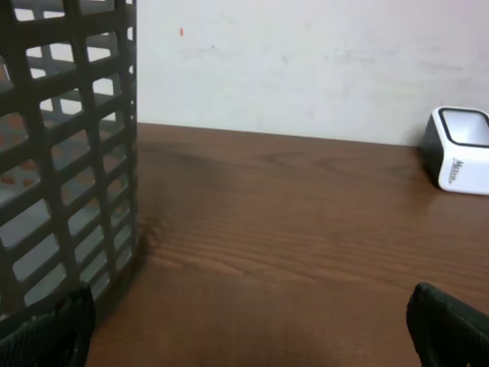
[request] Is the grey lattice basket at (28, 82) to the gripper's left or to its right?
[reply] left
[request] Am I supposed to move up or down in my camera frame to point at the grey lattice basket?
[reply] up
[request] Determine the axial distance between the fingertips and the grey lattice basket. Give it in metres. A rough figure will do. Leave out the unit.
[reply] 0.07
